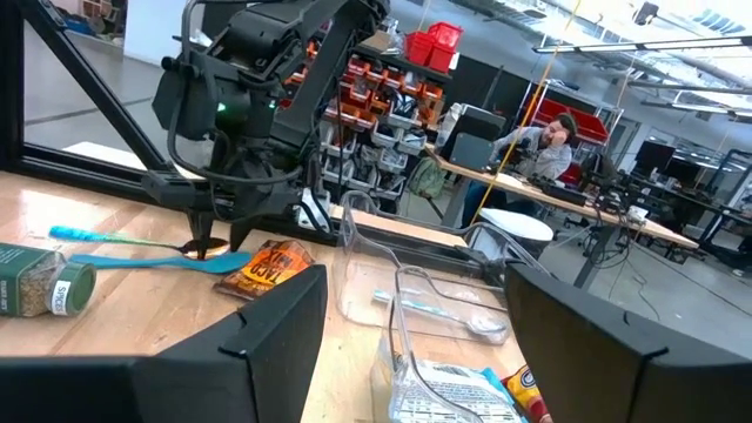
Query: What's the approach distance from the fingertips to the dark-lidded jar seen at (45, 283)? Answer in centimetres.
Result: 16.2
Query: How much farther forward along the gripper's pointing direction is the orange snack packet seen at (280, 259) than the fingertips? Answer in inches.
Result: 12.8
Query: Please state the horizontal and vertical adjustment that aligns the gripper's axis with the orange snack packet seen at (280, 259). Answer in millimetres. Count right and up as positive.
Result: -132, -163
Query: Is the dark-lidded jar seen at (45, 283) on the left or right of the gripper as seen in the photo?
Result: left
